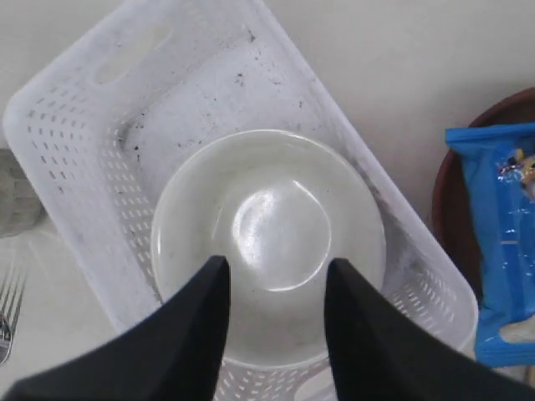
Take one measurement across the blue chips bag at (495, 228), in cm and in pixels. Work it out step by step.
Physical size ≈ 12.5 cm
Endpoints: (490, 127), (504, 365)
Size in pixels = sqrt((504 - 490)^2 + (365 - 127)^2) = 238 px
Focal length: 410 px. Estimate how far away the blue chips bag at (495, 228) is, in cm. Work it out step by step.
Distance from the camera = focal length * physical size / size in pixels = 410 * 12.5 / 238 = 21.5 cm
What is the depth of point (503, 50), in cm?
24.7
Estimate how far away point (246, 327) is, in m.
0.254
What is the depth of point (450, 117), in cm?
25.3
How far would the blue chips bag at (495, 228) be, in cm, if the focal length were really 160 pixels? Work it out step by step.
Distance from the camera = focal length * physical size / size in pixels = 160 * 12.5 / 238 = 8.4 cm
